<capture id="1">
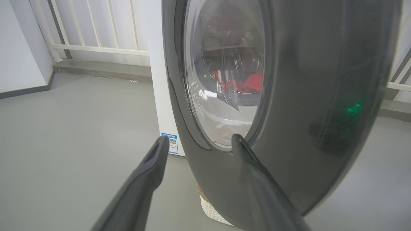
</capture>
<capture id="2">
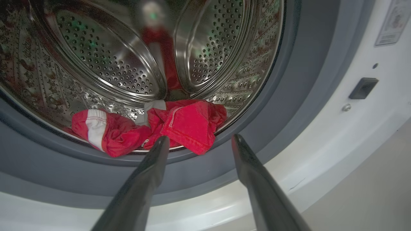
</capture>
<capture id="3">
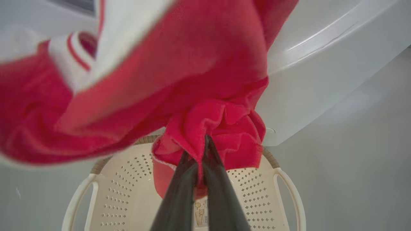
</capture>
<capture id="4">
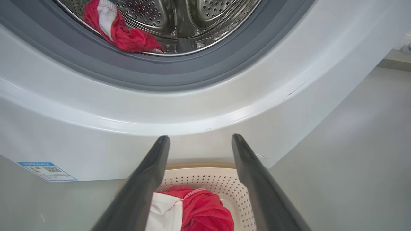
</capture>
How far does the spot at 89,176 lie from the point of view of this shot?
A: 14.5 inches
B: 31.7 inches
A
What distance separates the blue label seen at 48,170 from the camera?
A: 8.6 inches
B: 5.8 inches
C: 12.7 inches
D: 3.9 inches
C
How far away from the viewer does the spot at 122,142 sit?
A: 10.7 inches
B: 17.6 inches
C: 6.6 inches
A
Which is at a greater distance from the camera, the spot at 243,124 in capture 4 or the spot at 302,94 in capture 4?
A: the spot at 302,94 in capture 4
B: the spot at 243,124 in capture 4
B
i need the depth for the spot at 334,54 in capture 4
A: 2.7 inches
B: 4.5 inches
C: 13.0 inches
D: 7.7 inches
D
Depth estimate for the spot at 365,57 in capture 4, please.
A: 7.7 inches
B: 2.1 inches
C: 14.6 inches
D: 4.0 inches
A
